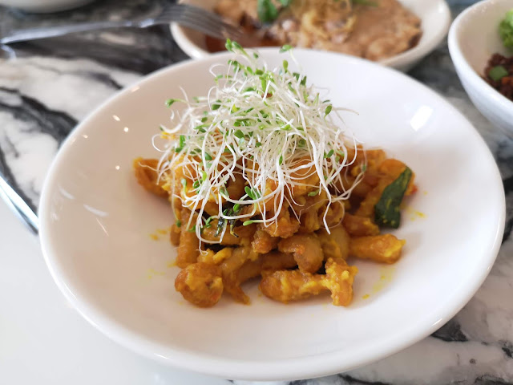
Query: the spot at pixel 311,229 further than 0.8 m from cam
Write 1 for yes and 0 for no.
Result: 0
